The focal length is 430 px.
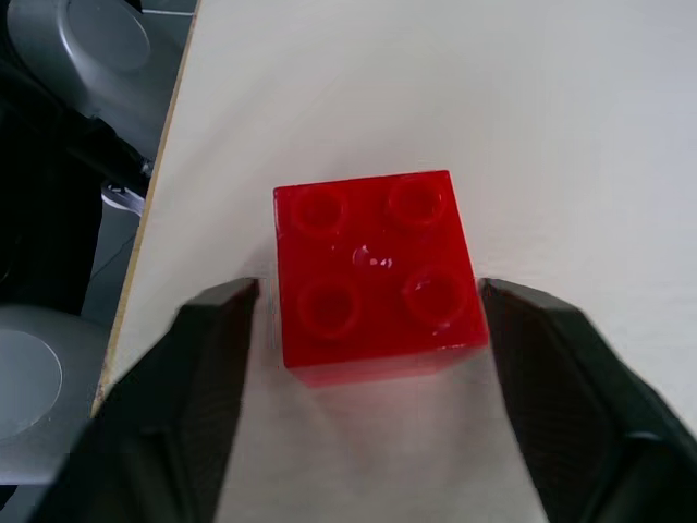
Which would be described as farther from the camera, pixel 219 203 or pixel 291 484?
pixel 219 203

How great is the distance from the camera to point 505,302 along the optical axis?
88 mm

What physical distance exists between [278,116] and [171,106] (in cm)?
3.2

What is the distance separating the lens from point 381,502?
0.284 ft

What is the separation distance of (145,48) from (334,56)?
0.782ft

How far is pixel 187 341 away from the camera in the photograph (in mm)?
71

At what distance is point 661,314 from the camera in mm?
102

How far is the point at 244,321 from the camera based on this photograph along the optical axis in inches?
3.68

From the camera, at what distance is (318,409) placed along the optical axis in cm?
9.3

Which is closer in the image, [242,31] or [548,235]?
[548,235]

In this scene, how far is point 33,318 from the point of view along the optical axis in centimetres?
22.9

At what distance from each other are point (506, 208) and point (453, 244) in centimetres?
4.4

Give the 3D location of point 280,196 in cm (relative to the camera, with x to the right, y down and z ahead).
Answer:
(-1.2, -1.2, 8.1)

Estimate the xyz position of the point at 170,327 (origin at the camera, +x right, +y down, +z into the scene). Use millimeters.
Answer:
(-30, 12, 74)

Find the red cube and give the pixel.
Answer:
[376,271]

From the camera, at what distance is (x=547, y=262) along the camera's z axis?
0.350 feet

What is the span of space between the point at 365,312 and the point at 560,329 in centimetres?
3.2

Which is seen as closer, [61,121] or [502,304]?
[502,304]
